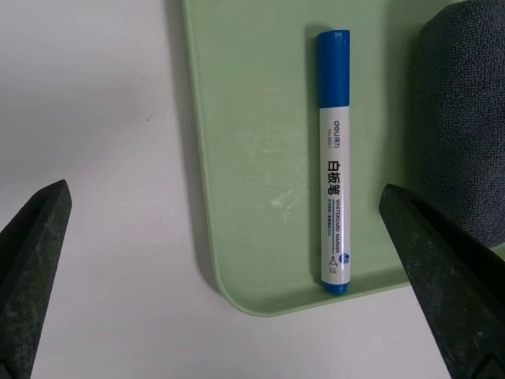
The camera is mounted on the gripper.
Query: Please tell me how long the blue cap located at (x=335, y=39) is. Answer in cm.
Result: 3.7
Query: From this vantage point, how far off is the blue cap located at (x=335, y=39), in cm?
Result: 20.8
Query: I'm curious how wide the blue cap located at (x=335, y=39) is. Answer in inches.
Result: 0.6
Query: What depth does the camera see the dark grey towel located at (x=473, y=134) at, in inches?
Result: 8.1
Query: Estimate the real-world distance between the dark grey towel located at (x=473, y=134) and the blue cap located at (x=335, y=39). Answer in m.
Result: 0.084
